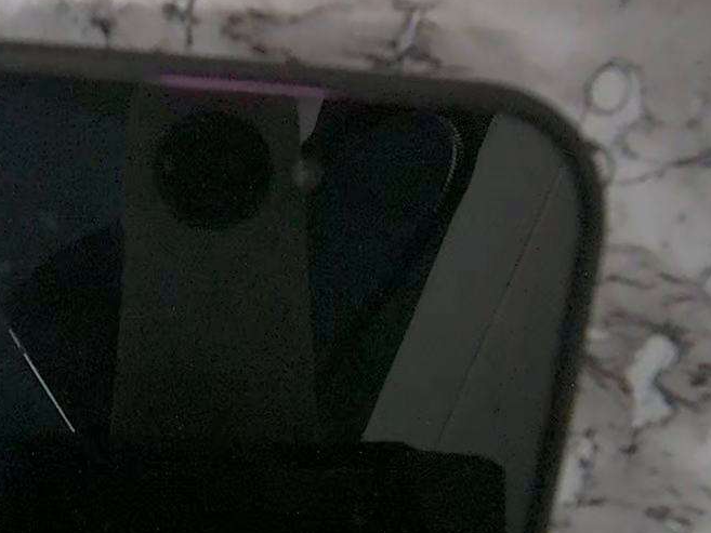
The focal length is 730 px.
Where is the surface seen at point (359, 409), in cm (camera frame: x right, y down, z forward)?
(0.0, 1.5, 8.1)

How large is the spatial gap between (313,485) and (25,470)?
3.2 cm

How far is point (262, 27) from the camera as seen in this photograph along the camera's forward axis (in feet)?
0.267

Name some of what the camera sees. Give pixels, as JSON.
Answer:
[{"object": "phone", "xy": [219, 412]}]

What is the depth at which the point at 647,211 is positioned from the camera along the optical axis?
9.5cm

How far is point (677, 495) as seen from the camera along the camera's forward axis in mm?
101

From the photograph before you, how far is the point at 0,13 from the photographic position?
0.074m

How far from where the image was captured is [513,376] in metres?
0.085

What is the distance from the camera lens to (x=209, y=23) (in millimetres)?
80

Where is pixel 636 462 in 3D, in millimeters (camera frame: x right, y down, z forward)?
(33, 23, 99)

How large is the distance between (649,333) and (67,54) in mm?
73

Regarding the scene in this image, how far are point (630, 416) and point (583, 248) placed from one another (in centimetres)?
2.3

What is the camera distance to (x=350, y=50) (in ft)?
0.276

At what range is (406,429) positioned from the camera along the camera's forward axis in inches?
3.25

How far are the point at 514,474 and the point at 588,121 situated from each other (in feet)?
0.125
